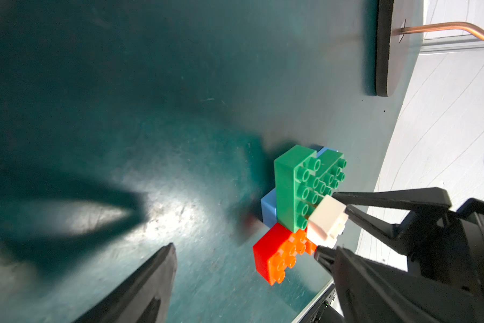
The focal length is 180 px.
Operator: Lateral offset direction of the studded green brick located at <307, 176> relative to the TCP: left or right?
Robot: right
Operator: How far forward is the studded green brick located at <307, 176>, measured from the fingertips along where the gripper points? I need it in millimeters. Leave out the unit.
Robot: 51
